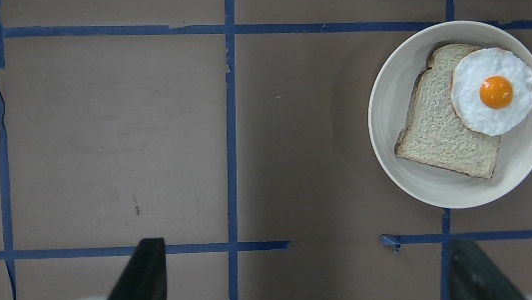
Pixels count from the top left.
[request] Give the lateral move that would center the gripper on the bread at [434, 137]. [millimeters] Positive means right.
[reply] 162
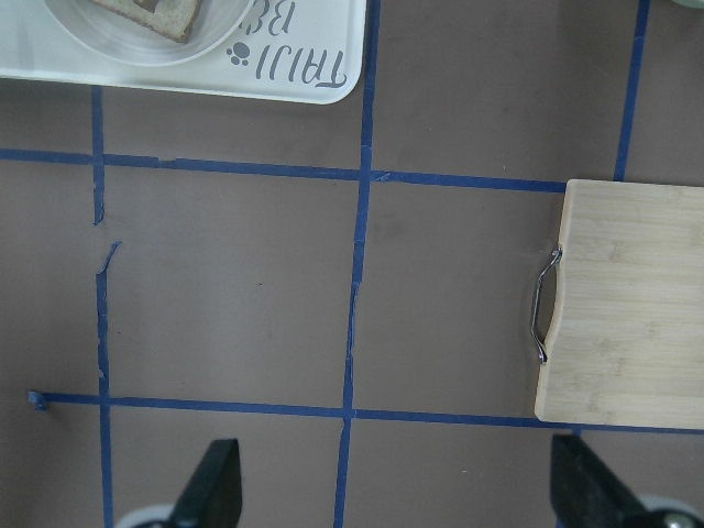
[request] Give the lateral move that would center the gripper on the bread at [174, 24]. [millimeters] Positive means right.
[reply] -163
